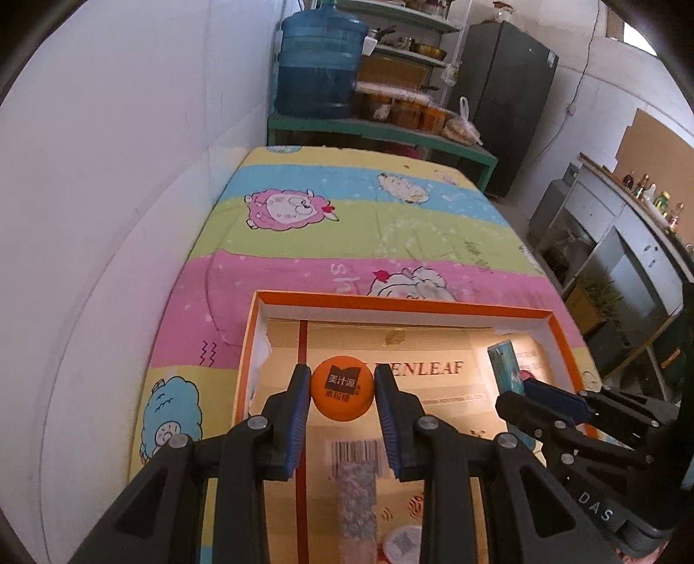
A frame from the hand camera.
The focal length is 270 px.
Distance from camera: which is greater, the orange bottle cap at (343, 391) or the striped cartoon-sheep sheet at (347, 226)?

The striped cartoon-sheep sheet.

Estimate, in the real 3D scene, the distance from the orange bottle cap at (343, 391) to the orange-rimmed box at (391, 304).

10.6 centimetres.

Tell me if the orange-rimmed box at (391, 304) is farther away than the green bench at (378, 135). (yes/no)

No.

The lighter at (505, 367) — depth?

14.0 centimetres.

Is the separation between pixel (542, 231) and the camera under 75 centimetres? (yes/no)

No.

